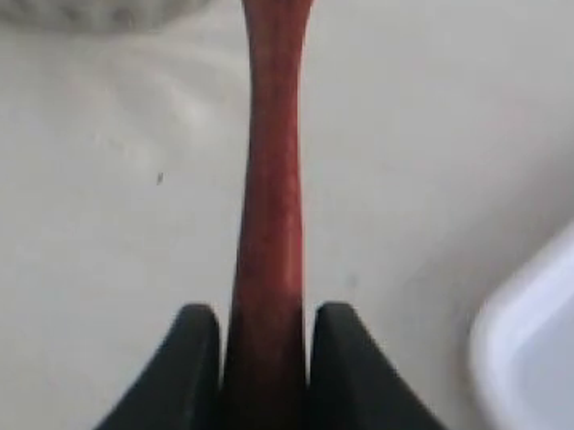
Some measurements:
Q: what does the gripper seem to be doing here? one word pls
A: Grasping
Q: Where along the depth axis is the point at (466, 224), counting from the camera?
A: Maybe 29.6 cm.
Q: Is the wooden spoon at pixel (274, 123) farther from the camera than the point at (506, 170)?
A: No.
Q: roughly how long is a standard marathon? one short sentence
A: A marathon is about 42.2 km long.
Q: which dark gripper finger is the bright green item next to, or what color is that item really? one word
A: Reddish-brown
Q: Report the depth value at the point at (269, 224).
A: About 10.7 cm.
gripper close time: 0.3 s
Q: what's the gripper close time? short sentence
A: The gripper close time is 0.3 s.
Q: I want to know how far the wooden spoon at pixel (274, 123) is from the point at (466, 224).
A: Approximately 19.6 cm.
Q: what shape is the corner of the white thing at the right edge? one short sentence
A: Its corner is rounded.
